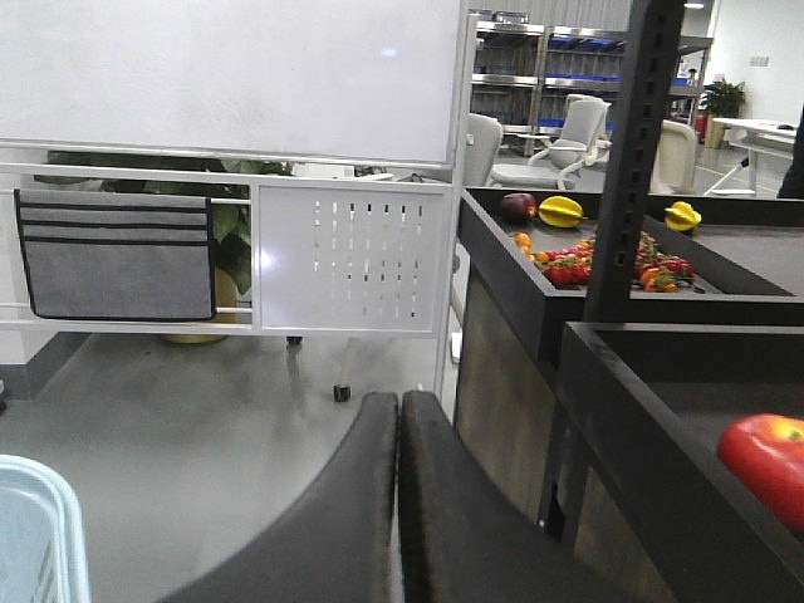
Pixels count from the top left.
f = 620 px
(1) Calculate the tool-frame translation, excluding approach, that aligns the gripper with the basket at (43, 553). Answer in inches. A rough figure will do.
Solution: left by 7 in, down by 7 in
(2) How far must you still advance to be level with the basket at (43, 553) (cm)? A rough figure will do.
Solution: approx. 16 cm
